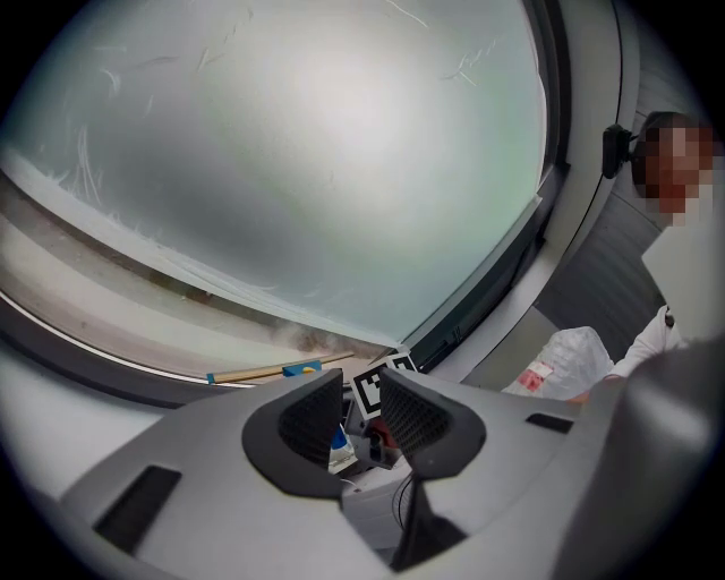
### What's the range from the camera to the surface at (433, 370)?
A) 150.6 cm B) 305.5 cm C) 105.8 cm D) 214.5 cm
A

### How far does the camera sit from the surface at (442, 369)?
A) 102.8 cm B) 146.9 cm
B

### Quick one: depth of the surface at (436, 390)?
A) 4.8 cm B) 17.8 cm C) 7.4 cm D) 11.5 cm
C

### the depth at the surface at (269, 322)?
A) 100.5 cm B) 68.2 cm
B

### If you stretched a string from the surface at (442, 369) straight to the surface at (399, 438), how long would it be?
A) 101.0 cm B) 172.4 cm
B

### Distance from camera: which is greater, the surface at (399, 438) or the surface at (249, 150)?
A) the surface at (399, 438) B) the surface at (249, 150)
B

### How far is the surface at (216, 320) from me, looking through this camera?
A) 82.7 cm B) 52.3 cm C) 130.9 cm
B

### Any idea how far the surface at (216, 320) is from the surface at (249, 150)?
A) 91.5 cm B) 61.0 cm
B

